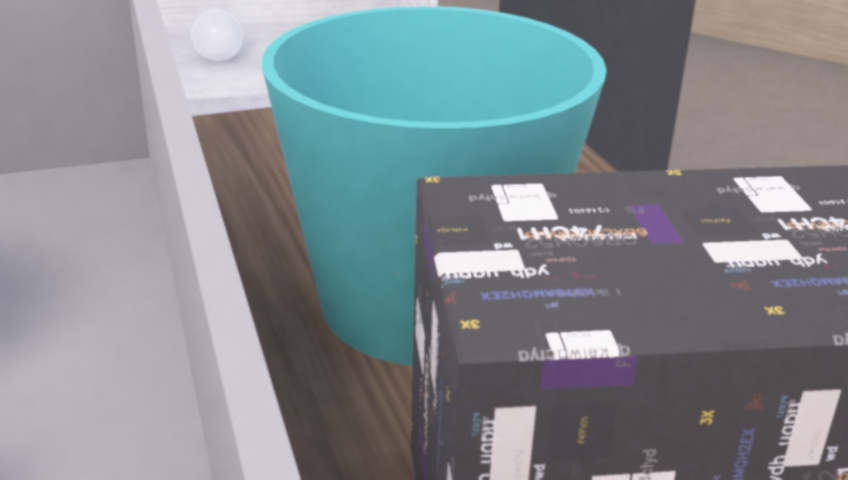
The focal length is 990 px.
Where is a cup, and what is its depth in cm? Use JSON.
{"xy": [386, 158], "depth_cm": 22.6}
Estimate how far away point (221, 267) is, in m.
0.170
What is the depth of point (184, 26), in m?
1.410
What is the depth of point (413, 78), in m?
0.299
